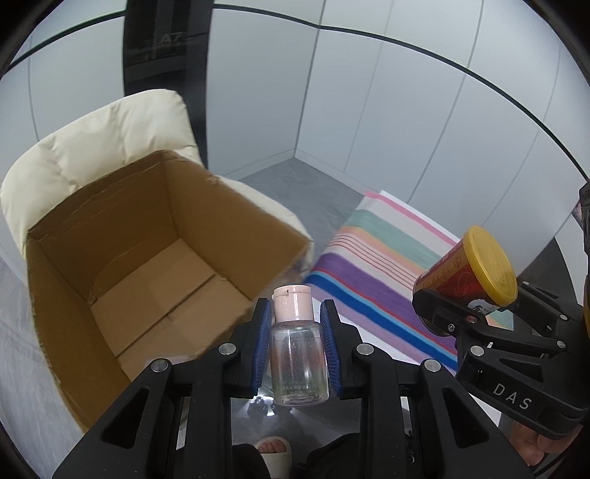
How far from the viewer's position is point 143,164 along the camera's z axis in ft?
0.955

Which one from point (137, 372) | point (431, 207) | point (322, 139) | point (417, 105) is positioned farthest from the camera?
point (322, 139)

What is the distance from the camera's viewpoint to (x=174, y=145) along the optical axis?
0.439m

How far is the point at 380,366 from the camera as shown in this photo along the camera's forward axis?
0.066 metres

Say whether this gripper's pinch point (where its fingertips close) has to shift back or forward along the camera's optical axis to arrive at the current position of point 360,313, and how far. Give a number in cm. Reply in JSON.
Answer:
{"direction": "forward", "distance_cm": 24.3}

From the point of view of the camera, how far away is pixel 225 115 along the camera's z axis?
962 mm

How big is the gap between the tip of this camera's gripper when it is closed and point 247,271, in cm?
22.2

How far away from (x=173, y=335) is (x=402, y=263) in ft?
1.591

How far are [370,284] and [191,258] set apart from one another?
1.180ft

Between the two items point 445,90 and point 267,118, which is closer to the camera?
point 445,90

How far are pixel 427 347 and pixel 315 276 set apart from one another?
260 millimetres

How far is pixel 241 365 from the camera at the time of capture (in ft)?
0.236

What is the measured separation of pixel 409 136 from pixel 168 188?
121.5 cm

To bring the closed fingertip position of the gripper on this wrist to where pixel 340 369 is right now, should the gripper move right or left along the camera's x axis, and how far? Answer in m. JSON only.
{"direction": "right", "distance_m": 0.017}

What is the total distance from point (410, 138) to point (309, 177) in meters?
0.725

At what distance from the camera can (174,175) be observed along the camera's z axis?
32.4 cm

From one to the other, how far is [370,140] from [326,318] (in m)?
1.376

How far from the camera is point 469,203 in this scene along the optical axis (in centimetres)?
97.5

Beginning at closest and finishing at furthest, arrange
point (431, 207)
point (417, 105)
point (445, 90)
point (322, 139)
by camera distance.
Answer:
1. point (445, 90)
2. point (417, 105)
3. point (431, 207)
4. point (322, 139)

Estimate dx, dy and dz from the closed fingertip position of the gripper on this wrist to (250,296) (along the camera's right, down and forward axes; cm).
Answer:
(-7.4, 4.8, 25.7)

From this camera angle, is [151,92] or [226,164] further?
[226,164]

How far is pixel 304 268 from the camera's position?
0.419m

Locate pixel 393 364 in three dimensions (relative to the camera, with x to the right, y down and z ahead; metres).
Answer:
(0.034, 0.040, 0.065)

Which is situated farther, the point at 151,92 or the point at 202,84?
the point at 202,84

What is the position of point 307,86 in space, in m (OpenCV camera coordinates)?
(0.095, -1.088, 1.231)

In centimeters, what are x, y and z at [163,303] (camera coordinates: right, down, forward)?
(-23.8, 10.1, 35.7)

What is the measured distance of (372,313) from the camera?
0.376 meters
